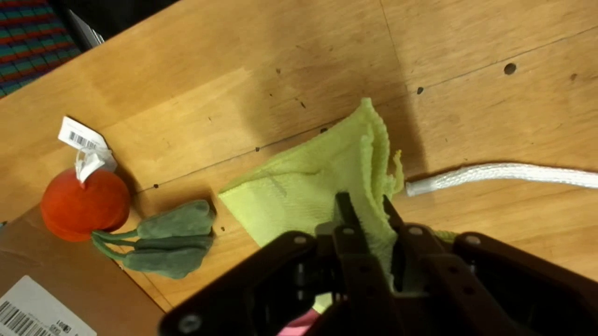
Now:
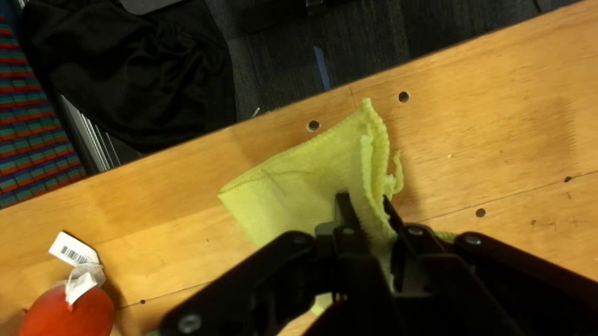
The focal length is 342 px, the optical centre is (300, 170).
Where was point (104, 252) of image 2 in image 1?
[111, 137]
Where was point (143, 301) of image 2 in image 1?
[156, 186]
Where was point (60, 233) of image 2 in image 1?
[64, 118]
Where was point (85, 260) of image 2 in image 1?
[94, 146]
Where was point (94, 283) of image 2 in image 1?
[101, 162]
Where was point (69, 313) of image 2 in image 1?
[82, 190]
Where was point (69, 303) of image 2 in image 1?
[80, 181]
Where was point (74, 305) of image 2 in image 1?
[86, 183]
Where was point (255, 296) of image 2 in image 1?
on the gripper
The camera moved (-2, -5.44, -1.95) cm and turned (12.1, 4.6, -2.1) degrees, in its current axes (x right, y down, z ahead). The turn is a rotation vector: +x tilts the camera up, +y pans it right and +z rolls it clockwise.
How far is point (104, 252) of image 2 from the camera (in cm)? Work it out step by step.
Match in image 1: (111, 137)
Lens distortion: small
Without the rotation = (111, 137) rotated by (-12.1, -4.6, 2.1) degrees = (73, 202)
Parallax in y = 202 − 252 = -50 px
Pixels from centre = 202 − 170 = 32 px
Depth = (focal length × move down − pixels from centre × move ahead) / parallax = (342 × (-5.44) − 32 × (-1.95)) / (-50) = (-1860.48 − (-62.4)) / (-50) = -1798.08 / (-50) = 36.0 cm
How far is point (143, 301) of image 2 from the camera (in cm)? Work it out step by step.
Match in image 1: (156, 186)
Lens distortion: small
Without the rotation = (156, 186) rotated by (-12.1, -4.6, 2.1) degrees = (115, 256)
Parallax in y = 256 − 301 = -45 px
Pixels from centre = 256 − 170 = 86 px
Depth = (focal length × move down − pixels from centre × move ahead) / parallax = (342 × (-5.44) − 86 × (-1.95)) / (-45) = (-1860.48 − (-167.7)) / (-45) = -1692.78 / (-45) = 37.6 cm
